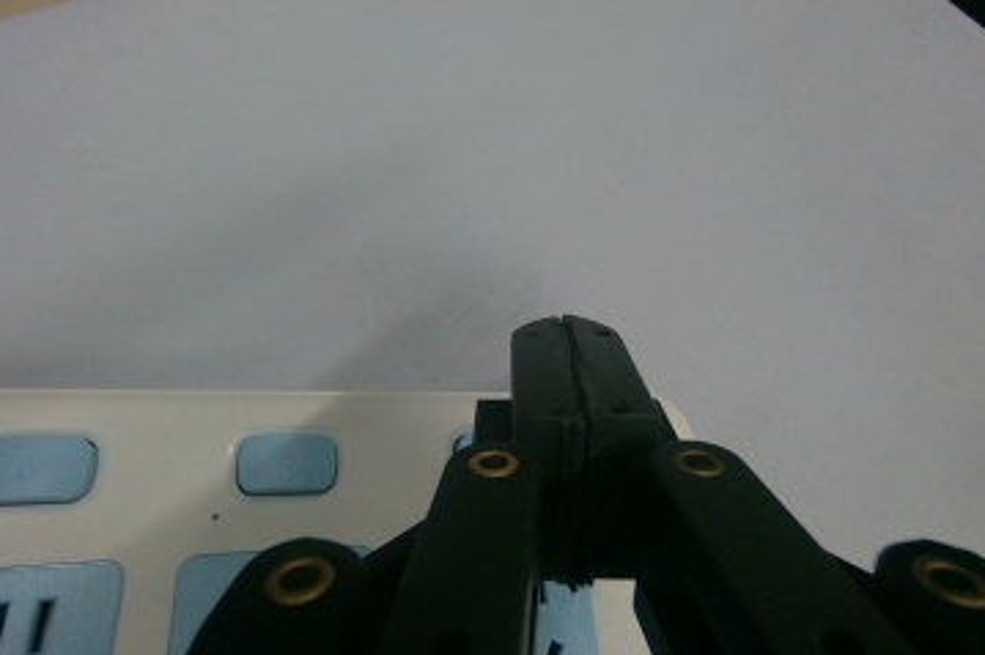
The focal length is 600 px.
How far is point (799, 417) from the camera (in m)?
0.19
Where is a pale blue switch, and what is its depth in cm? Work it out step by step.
Pixel: (289, 459)
Opposite edges: (237, 464), (336, 464)
Apparent size = 336 - 237 = 99 px
Physical size ≈ 1.8 cm
Depth = focal length × physical size / apparent size = 600 × 1.8 / 99 = 10.9 cm
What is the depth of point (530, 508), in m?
0.07
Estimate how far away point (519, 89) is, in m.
0.22
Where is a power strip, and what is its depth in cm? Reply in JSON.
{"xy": [100, 554], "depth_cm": 10.2}
